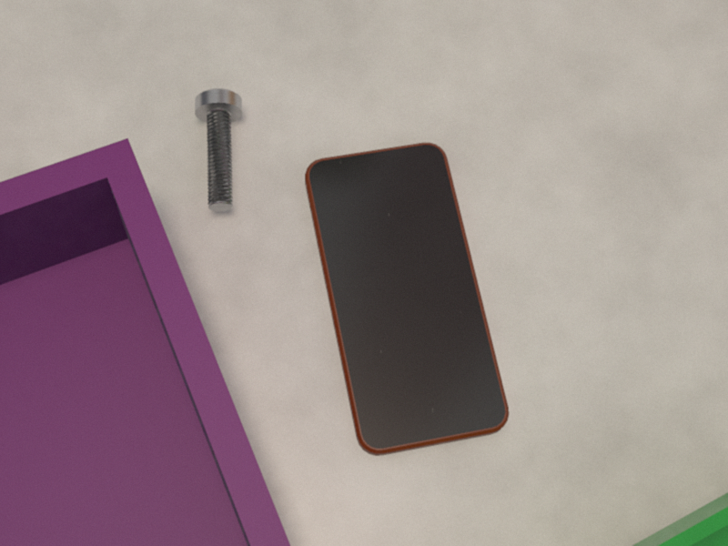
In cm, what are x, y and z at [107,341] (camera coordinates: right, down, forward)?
(-11.7, 3.1, 52.1)

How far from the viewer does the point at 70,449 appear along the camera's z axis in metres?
0.505

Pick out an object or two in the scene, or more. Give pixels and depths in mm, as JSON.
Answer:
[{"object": "bolt", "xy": [219, 142], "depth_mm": 542}]

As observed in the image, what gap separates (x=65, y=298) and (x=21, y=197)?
0.246 ft

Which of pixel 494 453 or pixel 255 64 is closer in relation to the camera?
pixel 494 453

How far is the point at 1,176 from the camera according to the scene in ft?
1.793

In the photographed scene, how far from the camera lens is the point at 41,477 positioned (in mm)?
500

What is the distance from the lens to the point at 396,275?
0.536 metres

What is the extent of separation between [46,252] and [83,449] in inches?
3.53

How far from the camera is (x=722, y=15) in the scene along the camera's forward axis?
0.606m

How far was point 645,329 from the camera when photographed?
21.48 inches

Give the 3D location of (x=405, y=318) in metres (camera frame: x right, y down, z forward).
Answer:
(0.019, 0.021, 0.530)

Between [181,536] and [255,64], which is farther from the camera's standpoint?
[255,64]

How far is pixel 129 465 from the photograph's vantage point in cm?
50.4

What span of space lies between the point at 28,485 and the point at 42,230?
111 millimetres

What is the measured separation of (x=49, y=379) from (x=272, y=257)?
0.380 feet

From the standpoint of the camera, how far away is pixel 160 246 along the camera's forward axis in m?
0.462
